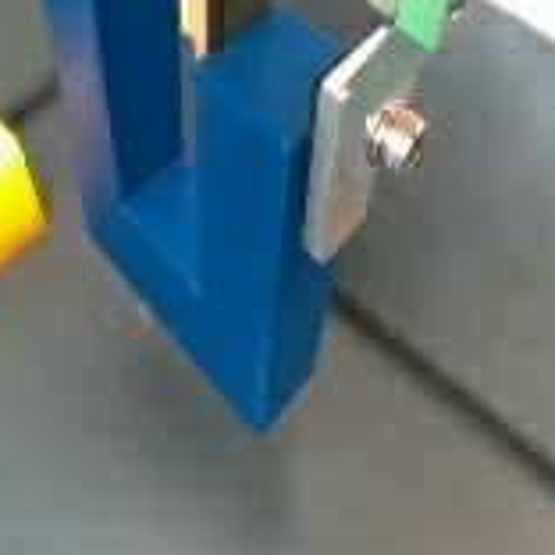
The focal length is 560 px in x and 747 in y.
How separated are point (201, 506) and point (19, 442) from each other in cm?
7.9

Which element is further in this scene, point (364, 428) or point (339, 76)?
point (364, 428)

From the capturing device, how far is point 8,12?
0.319m

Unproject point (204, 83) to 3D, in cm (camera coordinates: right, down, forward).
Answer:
(-1.8, -3.6, 13.9)

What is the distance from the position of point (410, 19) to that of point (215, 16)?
50 millimetres

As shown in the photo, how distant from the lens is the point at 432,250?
0.242 metres

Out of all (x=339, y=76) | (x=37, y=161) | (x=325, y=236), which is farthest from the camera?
(x=37, y=161)

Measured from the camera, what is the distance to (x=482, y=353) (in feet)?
0.761

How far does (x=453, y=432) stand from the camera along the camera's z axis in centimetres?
23.5

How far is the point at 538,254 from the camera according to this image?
225mm

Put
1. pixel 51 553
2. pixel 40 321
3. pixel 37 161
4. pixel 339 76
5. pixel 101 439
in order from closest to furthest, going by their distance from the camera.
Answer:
pixel 339 76, pixel 51 553, pixel 101 439, pixel 40 321, pixel 37 161

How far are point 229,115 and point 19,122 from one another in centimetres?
24.0

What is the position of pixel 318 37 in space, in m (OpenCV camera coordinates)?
(0.010, -0.046, 0.145)

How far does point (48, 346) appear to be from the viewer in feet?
0.810

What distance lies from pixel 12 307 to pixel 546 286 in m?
0.233

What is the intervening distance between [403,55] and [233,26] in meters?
0.047

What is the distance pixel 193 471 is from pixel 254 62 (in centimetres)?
13.1

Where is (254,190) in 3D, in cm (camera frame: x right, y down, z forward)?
(-0.6, -1.6, 14.1)

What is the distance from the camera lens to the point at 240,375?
0.190m

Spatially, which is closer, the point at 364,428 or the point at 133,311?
the point at 364,428

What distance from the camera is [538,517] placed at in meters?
0.218

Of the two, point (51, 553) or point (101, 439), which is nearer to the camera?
point (51, 553)

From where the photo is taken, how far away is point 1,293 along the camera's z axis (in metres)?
0.261
